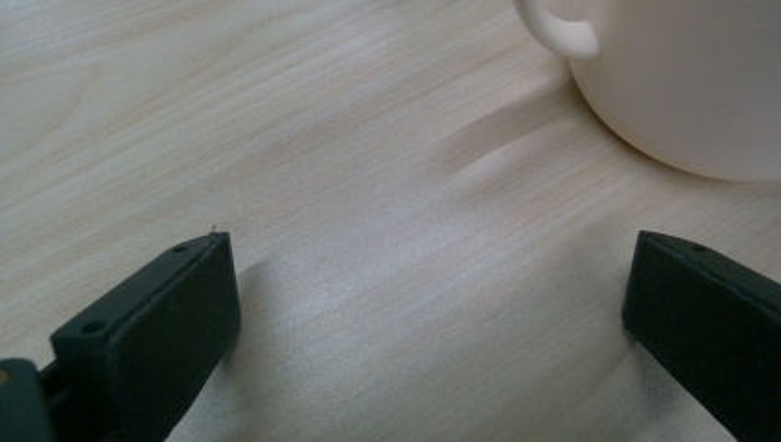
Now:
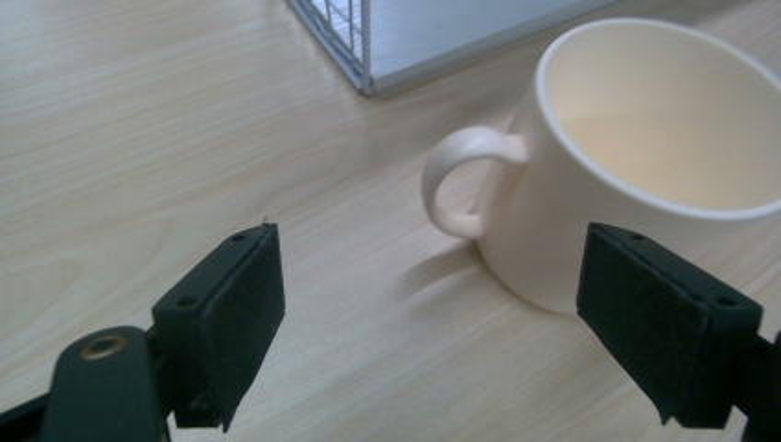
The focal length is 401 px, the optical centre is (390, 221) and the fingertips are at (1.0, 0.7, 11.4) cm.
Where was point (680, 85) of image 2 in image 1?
out of view
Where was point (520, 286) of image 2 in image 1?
[652, 143]
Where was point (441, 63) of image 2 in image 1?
out of view
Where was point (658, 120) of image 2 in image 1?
out of view
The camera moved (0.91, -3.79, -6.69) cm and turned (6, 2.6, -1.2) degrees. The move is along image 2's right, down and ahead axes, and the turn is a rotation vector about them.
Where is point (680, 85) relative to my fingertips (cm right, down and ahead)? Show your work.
Match in image 1: out of view, so can't triangulate
Depth by eye ≈ 15.3 cm
Right of the camera = (x - centre x) · depth / focal length = (680 - 390) · 15.3 / 401 = 11.1 cm
Down from the camera = (y - centre y) · depth / focal length = (85 - 221) · 15.3 / 401 = -5.2 cm
From the fingertips = (right, down, depth) - fingertips = (11.1, -5.2, 15.3) - (1.0, 0.7, 11.4) = (10.1, -5.9, 3.9) cm
If I closed now, would that point be between the fingertips? no
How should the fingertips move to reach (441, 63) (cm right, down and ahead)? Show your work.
Match in image 1: out of view, so can't triangulate
Depth by eye ≈ 24.3 cm
Right of the camera = (x - centre x) · depth / focal length = (441 - 390) · 24.3 / 401 = 3.1 cm
Down from the camera = (y - centre y) · depth / focal length = (63 - 221) · 24.3 / 401 = -9.6 cm
From the fingertips = (right, down, depth) - fingertips = (3.1, -9.6, 24.3) - (1.0, 0.7, 11.4) = (2.1, -10.3, 12.9) cm
If I closed now, would that point be between the fingertips? no
